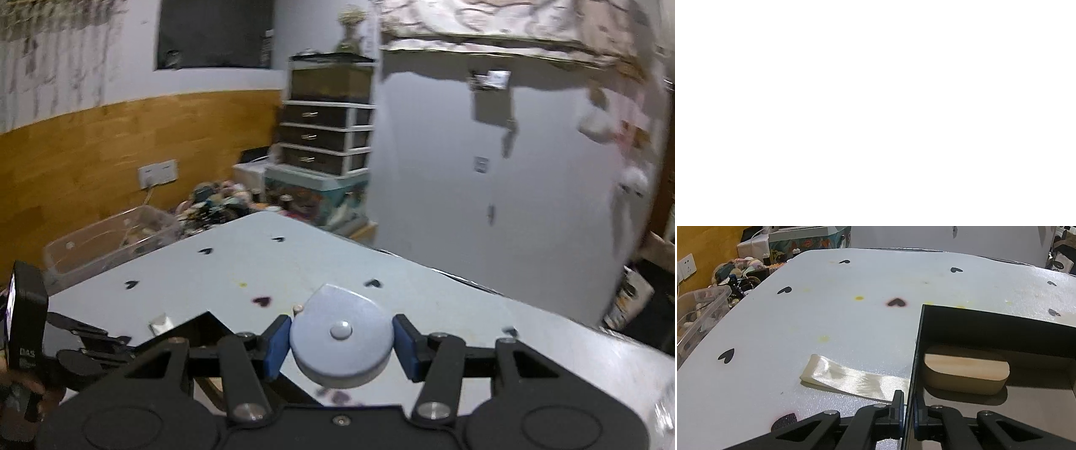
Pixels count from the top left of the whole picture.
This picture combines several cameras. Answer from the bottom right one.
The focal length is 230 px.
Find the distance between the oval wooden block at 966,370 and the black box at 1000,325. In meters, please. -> 0.058
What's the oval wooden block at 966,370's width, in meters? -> 0.045
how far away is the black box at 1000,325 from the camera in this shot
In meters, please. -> 0.212
